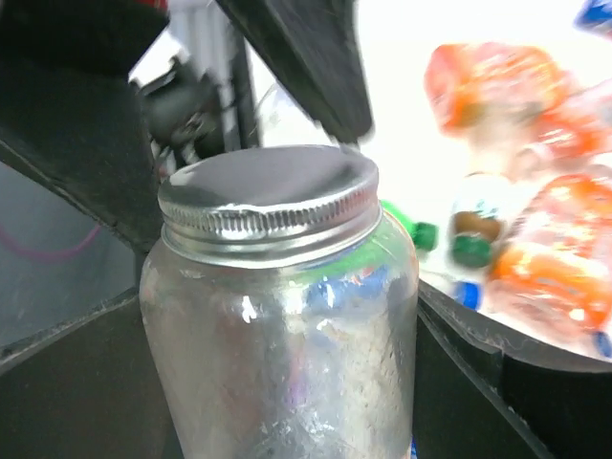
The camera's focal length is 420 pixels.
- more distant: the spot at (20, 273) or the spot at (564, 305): spot at (20, 273)
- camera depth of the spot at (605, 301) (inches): 14
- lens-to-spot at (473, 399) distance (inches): 3
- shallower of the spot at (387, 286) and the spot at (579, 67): spot at (387, 286)
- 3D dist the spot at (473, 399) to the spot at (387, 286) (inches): 1
